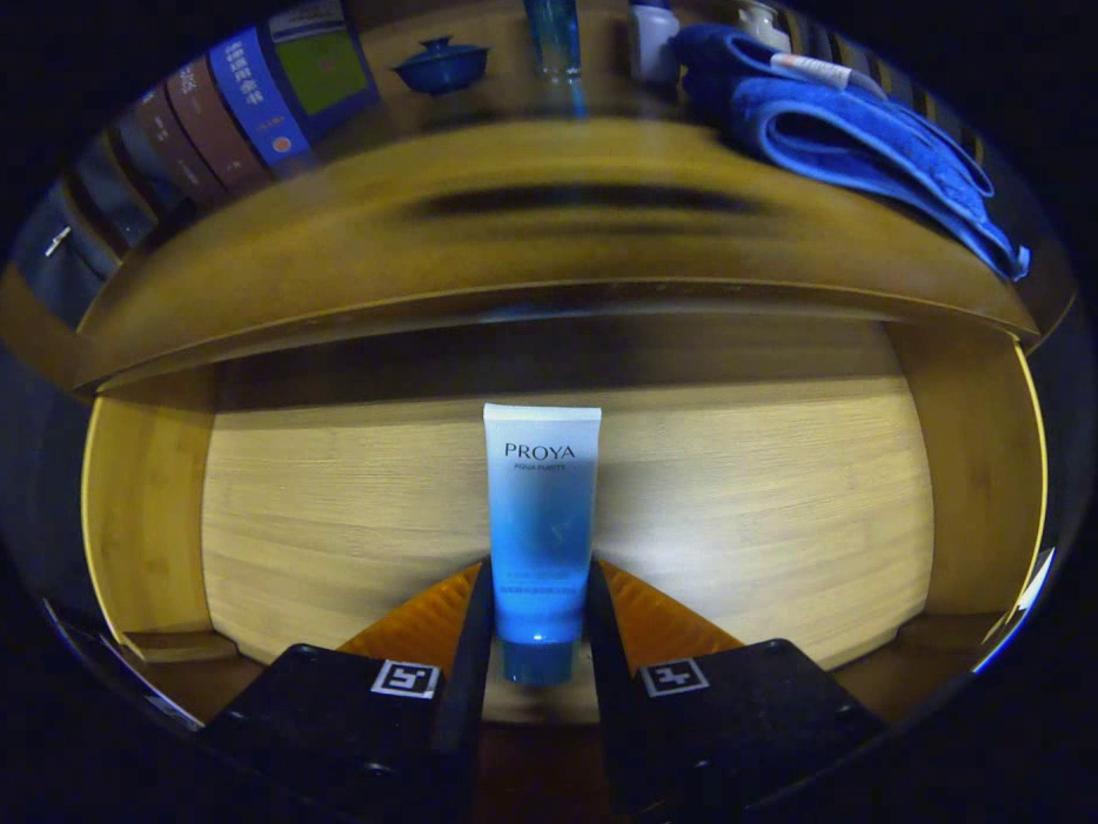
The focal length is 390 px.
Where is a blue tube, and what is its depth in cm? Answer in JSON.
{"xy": [541, 437], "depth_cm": 11.8}
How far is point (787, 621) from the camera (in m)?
0.141
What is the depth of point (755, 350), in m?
0.190
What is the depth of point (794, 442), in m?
0.172
